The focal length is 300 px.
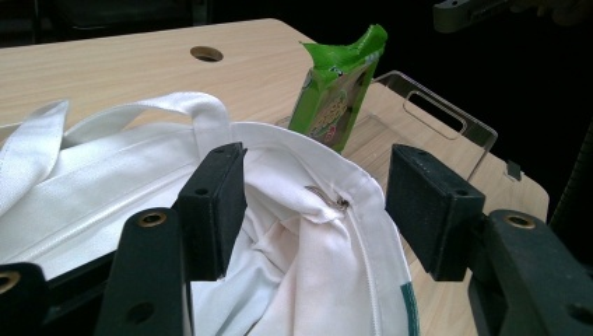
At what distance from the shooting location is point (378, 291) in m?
0.181

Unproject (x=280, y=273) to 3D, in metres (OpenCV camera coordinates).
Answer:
(-0.011, 0.082, 0.234)

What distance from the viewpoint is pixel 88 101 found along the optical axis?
321 mm

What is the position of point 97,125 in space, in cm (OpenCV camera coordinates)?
(-12.2, -2.6, 18.6)

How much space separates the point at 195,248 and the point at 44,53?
41.6 cm

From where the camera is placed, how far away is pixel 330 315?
0.202m

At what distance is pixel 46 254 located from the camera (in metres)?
0.156

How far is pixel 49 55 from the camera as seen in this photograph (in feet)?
1.164

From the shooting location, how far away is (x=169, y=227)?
0.069 metres

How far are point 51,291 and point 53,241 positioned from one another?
0.124 meters

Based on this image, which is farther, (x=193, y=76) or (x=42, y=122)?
(x=193, y=76)

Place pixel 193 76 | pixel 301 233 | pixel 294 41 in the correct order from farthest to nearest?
1. pixel 294 41
2. pixel 193 76
3. pixel 301 233

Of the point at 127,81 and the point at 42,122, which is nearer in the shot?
the point at 42,122

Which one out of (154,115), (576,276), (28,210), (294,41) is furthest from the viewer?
(294,41)

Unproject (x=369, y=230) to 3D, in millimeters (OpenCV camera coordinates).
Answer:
(49, 41, 198)

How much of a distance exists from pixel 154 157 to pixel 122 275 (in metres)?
0.146

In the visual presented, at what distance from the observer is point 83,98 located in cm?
32.1

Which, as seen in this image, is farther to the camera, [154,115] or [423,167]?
[154,115]

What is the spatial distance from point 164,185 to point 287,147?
86 millimetres

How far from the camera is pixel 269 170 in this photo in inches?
8.94

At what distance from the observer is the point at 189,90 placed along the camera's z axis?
0.386 m

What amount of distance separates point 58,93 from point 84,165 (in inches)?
8.44
